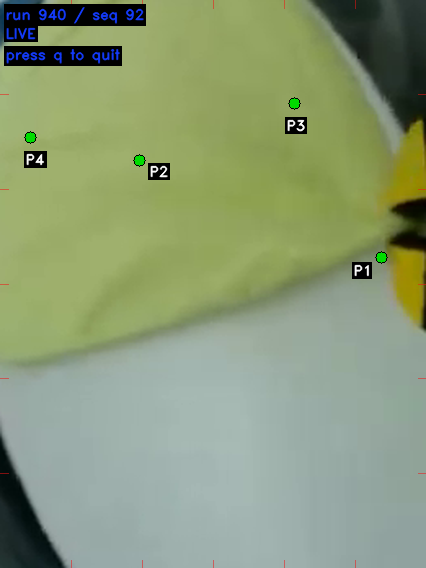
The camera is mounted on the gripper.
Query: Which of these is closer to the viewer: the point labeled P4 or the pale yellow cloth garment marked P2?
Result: I'd say the pale yellow cloth garment marked P2.
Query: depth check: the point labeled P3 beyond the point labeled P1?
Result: Yes
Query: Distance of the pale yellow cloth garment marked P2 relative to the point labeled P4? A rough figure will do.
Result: I get 4 inches.
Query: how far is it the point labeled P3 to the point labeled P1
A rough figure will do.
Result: About 3 inches, straight-line.
